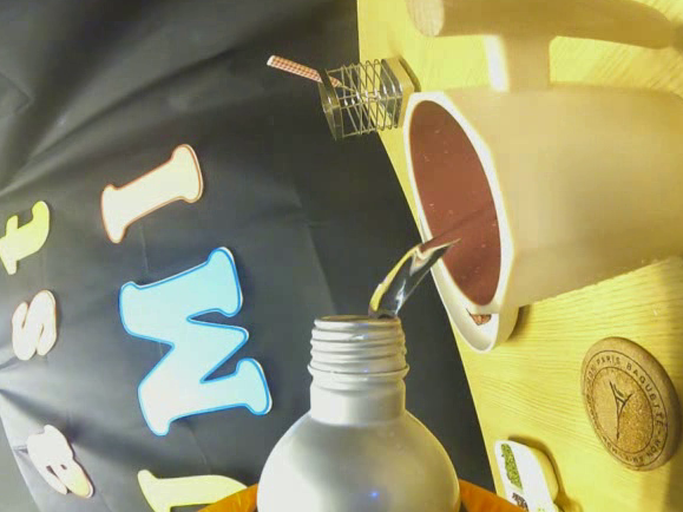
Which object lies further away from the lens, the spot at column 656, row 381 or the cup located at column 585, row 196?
the spot at column 656, row 381
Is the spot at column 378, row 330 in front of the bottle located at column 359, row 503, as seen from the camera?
no
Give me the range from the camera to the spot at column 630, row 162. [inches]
~3.2 inches
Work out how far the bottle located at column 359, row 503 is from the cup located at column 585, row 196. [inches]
~4.2 inches
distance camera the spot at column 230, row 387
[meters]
~0.622 meters
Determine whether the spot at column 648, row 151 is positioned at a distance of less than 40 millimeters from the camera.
no
